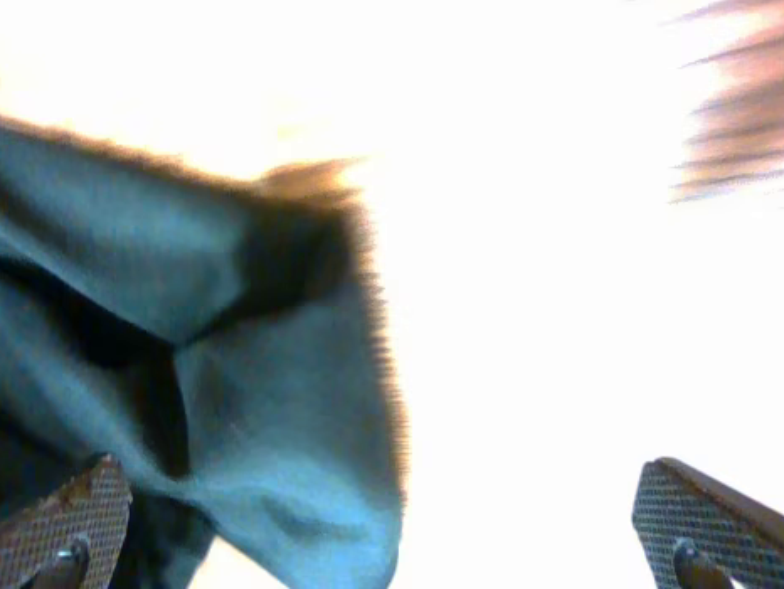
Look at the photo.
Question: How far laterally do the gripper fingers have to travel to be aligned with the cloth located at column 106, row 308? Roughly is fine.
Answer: Left 3 inches

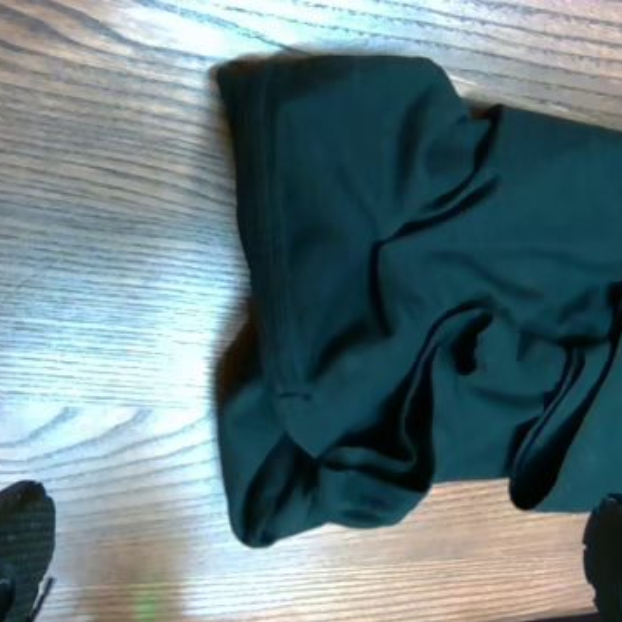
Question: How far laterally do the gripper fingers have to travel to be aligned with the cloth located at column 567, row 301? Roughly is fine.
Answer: Right 5 inches

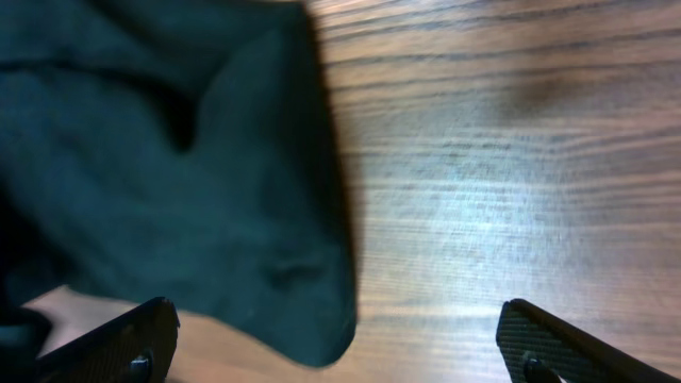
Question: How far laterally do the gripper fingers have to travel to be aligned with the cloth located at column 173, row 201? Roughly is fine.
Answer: Left 4 inches

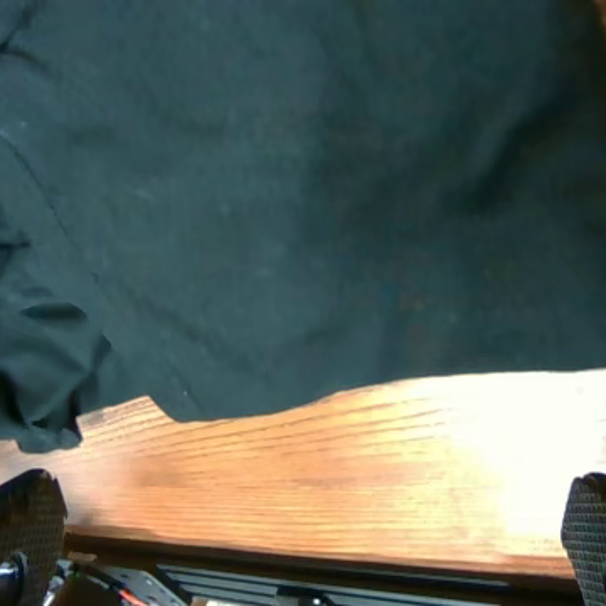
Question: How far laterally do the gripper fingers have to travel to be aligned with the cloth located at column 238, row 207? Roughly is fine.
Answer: Left 1 inch

